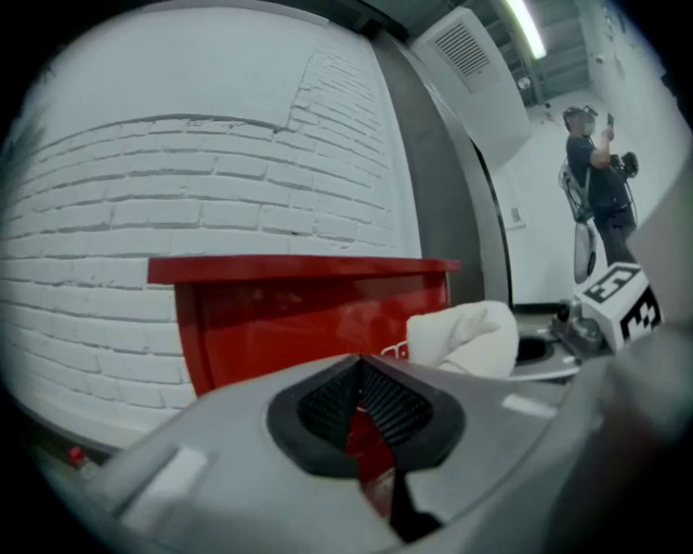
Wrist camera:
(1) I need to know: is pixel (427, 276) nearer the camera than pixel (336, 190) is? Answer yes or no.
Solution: Yes
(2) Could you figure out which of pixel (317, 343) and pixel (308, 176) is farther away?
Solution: pixel (308, 176)
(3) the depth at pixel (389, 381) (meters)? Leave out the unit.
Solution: 0.075
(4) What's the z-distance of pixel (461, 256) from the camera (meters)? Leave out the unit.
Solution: 0.411
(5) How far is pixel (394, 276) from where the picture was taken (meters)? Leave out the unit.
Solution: 0.181
